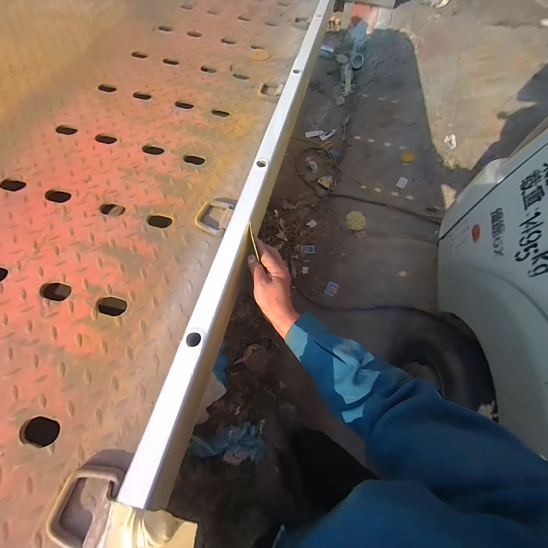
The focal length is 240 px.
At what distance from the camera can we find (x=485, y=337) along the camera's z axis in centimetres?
70.2

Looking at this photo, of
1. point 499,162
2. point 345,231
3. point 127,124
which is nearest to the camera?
point 127,124

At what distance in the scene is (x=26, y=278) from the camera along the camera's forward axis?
1.469 feet

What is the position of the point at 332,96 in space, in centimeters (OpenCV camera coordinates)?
(56.8, -172.0, 232.5)

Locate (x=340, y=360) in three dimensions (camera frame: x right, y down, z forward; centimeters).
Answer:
(10.9, 14.1, 39.1)

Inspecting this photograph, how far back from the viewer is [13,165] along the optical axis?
561 millimetres

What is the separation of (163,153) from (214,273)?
1.299ft

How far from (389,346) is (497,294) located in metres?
0.813

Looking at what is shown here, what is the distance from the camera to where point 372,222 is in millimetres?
1729

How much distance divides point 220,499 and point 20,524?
102.8 cm

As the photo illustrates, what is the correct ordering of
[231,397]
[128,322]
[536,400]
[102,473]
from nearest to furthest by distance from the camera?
[102,473] < [128,322] < [536,400] < [231,397]

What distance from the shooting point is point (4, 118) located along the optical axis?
62.4 centimetres

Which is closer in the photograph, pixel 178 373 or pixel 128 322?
pixel 178 373

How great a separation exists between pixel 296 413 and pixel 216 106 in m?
1.357

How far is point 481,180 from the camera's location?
97.7cm

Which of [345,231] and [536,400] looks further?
[345,231]

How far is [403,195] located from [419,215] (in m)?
0.192

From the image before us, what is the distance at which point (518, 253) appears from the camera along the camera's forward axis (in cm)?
67.6

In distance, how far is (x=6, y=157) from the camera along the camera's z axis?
56.8 cm

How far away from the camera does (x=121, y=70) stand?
0.751 metres

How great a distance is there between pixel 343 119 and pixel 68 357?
2528 millimetres

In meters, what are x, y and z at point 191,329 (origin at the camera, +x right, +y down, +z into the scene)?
(-0.130, 0.088, 0.378)

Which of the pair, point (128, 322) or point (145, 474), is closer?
point (145, 474)
